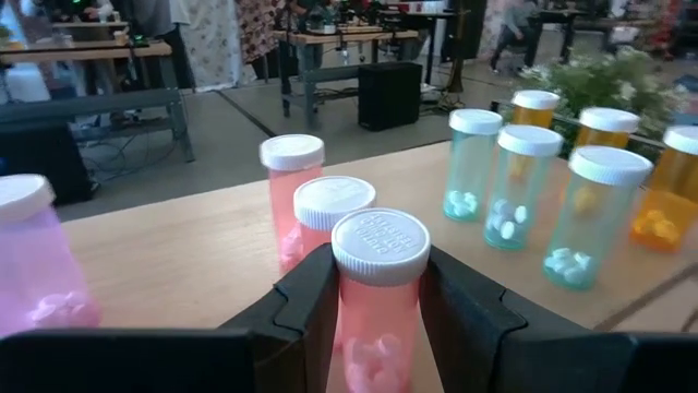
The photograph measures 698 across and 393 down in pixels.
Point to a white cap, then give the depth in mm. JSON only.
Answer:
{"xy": [381, 247], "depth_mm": 93}

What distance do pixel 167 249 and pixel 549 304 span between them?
0.632ft

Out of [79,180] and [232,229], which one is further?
[79,180]

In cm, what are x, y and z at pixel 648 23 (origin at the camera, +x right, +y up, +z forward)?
(409.7, 242.4, 482.2)

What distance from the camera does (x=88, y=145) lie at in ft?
9.184

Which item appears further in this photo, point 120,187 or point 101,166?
point 101,166

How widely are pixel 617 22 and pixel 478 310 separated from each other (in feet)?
21.680

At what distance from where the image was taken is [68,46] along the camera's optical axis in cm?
219.5

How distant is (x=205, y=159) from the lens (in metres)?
2.728

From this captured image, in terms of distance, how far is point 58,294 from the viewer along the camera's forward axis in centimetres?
13.4

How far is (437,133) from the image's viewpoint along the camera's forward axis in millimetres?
3397

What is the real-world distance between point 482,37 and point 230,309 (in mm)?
6007

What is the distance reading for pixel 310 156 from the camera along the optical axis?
14.8cm

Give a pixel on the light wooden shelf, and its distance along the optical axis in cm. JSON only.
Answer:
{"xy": [191, 246], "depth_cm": 19.2}

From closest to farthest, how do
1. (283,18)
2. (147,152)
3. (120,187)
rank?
(120,187) → (147,152) → (283,18)

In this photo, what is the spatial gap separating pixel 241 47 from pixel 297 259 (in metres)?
5.183

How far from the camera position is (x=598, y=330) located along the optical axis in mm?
150

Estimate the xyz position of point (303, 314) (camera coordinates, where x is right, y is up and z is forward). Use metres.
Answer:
(-0.008, -0.020, 0.063)

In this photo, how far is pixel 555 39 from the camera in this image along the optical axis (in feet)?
17.069
